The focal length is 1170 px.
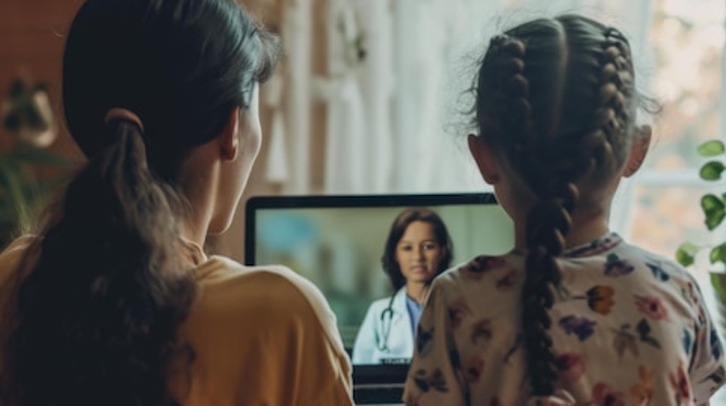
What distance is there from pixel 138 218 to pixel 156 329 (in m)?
0.09

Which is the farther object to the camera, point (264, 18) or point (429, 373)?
point (264, 18)

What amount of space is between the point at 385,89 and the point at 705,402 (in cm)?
121

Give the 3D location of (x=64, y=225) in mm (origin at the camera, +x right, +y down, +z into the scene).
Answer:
(-251, 19, 984)

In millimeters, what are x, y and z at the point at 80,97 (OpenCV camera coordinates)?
(-251, -94, 1042)

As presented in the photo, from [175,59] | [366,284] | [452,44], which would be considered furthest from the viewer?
[452,44]

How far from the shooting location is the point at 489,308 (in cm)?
107

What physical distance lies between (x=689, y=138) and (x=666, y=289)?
138 cm

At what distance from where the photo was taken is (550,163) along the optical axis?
1.07 m

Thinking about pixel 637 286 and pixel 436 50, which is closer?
pixel 637 286

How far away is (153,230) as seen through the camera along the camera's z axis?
968mm

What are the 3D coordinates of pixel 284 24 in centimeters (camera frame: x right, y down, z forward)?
(-15, -34, 226)

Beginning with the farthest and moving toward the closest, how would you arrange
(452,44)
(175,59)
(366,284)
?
(452,44) → (366,284) → (175,59)

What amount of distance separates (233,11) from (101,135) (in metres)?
0.16

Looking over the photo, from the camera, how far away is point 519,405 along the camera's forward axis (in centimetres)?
104

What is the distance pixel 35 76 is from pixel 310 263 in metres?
1.04

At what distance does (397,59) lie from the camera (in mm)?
2249

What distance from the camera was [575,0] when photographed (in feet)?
7.14

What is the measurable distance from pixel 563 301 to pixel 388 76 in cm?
125

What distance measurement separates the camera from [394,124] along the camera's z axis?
226 centimetres

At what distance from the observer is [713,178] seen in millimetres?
1842

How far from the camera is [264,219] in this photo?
5.70 ft

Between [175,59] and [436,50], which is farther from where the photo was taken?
[436,50]
